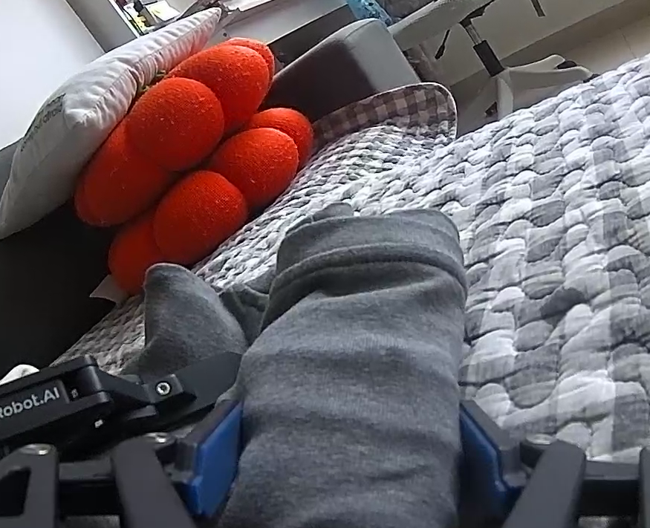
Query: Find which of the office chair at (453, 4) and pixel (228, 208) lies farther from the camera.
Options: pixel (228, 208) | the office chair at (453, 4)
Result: the office chair at (453, 4)
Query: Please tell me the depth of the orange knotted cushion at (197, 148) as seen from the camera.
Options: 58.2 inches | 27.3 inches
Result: 27.3 inches
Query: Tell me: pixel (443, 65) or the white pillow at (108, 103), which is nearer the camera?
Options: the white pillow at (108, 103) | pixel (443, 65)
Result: the white pillow at (108, 103)
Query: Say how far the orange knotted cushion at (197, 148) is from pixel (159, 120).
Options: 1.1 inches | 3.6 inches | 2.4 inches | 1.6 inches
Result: 2.4 inches
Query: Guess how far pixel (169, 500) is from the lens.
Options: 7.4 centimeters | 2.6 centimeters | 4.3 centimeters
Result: 7.4 centimeters
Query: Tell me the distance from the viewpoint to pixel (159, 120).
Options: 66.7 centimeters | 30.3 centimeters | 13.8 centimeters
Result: 66.7 centimeters
